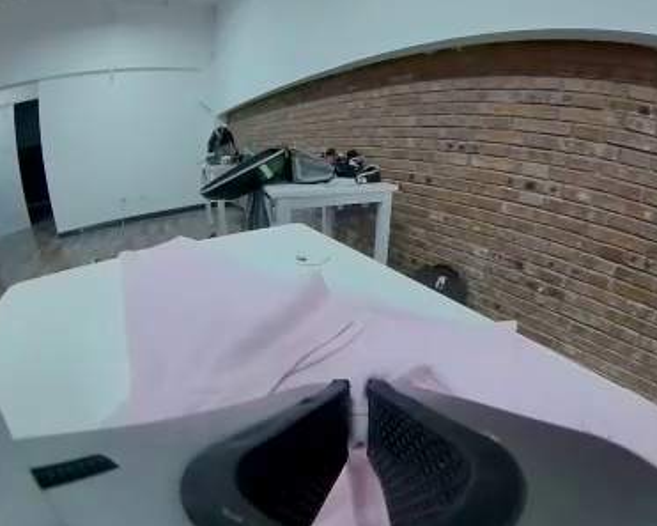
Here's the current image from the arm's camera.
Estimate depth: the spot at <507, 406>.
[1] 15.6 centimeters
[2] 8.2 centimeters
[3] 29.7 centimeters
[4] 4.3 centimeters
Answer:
1
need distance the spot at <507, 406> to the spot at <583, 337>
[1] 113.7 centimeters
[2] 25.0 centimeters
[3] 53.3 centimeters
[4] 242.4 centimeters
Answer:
1
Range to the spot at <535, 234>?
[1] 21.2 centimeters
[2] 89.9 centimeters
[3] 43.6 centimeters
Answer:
2
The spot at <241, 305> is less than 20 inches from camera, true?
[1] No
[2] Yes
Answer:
2
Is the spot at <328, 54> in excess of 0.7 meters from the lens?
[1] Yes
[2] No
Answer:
1
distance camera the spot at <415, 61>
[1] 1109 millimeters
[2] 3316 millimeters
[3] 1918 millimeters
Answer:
1
